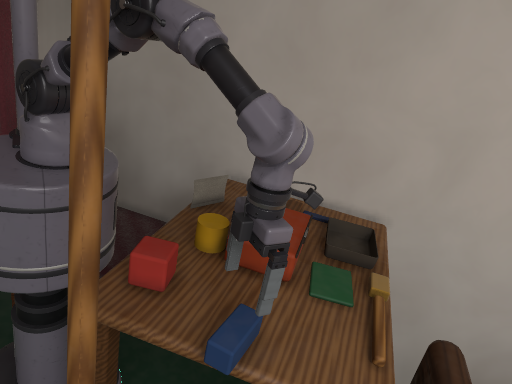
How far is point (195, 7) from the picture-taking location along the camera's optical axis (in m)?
0.57

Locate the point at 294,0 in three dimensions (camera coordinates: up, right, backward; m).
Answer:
(0.630, 0.127, -1.274)

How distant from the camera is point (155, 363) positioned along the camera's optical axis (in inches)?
63.30

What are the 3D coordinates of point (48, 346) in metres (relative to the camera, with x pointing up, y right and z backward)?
(-0.414, -0.556, -1.037)

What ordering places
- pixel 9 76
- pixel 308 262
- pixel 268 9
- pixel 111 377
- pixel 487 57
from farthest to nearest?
pixel 9 76, pixel 268 9, pixel 487 57, pixel 308 262, pixel 111 377

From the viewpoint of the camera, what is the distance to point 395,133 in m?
1.32

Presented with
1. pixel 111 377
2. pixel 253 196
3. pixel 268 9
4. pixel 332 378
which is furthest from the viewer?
pixel 268 9

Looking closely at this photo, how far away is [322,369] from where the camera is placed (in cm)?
74.1

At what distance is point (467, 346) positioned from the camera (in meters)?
1.52

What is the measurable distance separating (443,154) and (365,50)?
435 millimetres

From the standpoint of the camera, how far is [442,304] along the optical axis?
148.7 cm

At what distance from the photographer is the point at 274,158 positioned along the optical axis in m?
0.53

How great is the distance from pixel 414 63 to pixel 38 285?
1224 mm

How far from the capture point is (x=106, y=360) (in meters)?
0.84

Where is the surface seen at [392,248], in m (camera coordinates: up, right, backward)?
(-0.214, 0.517, -1.468)

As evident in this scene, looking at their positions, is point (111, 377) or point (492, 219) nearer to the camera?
point (111, 377)

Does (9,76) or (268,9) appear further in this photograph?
(9,76)

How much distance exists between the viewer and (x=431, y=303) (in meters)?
1.50

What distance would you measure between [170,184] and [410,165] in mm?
954

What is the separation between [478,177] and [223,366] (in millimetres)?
1074

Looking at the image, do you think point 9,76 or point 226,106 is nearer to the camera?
point 226,106

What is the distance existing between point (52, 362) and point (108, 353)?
0.35 metres

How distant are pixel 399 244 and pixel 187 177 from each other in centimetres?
87.9
